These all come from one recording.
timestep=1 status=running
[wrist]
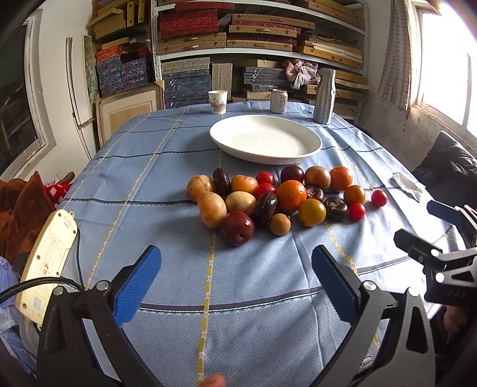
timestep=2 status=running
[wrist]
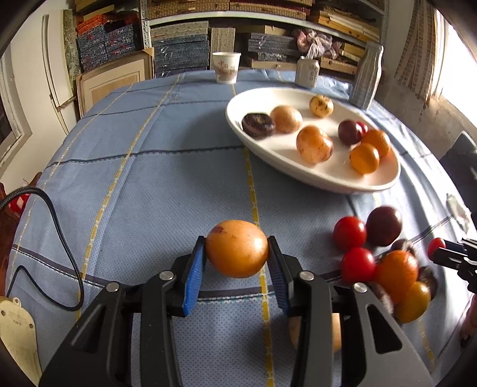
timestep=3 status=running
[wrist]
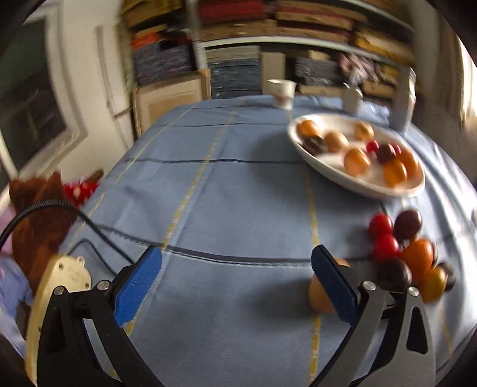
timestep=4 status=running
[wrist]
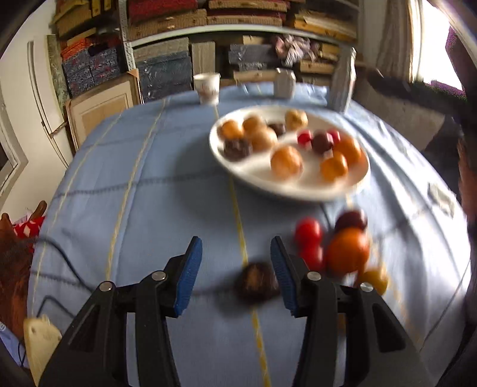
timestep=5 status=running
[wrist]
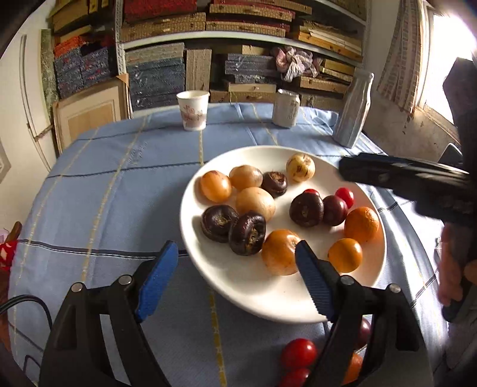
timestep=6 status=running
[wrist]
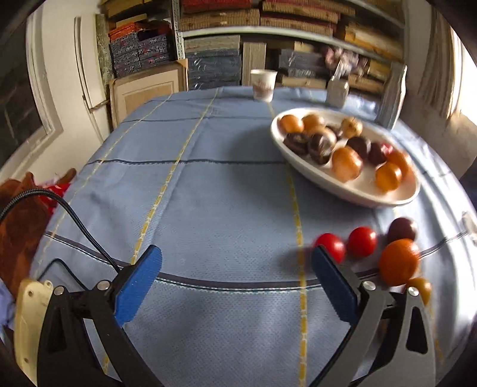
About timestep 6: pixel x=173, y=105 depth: 45.0 centimeters.
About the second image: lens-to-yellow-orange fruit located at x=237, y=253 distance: 10.0 centimeters.
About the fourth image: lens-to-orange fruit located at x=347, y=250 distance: 13.6 centimeters.
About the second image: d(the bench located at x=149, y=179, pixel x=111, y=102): 36.9 centimeters.
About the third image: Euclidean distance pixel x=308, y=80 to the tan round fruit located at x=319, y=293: 140.5 centimeters.
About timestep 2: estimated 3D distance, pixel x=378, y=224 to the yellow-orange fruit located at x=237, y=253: 12.8 centimeters.
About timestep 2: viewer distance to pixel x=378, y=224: 12.5 centimeters.
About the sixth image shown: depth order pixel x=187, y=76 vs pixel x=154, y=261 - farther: Pixel x=187, y=76.
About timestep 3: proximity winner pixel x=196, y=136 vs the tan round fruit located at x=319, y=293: The tan round fruit located at x=319, y=293.
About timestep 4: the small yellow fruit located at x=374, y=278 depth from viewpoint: 11.8 centimeters.
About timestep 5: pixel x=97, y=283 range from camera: 14.4 centimeters.
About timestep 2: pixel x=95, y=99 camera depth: 87.7 centimeters.
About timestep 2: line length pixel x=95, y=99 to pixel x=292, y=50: 145.0 centimeters.
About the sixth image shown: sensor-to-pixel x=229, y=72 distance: 109.4 centimeters.
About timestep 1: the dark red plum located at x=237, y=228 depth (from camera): 19.8 centimeters.
